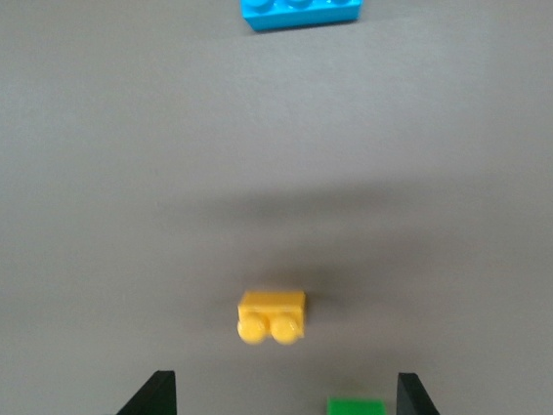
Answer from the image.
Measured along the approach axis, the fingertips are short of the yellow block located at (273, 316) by 19.7 cm.
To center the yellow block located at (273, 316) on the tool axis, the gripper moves 2.7 cm left and 3.0 cm down.
